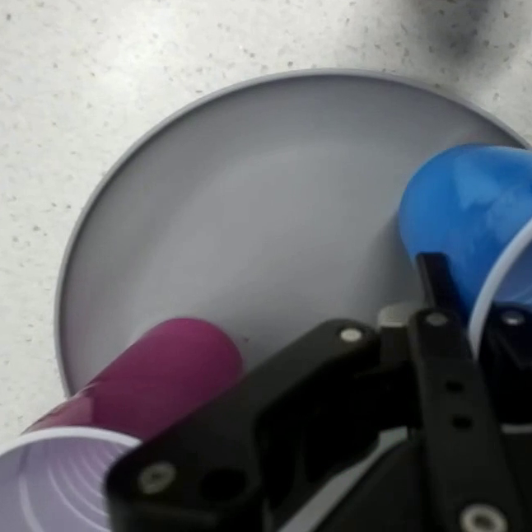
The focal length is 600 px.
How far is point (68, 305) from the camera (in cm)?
28.6
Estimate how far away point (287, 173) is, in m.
0.28
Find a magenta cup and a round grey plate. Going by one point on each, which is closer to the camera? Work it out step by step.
Magenta cup: pixel (29, 489), depth ~ 22.6 cm
Round grey plate: pixel (234, 234), depth ~ 28.7 cm
Depths: 22.6 < 28.7
Closer to the camera: magenta cup
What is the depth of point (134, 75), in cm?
27.0
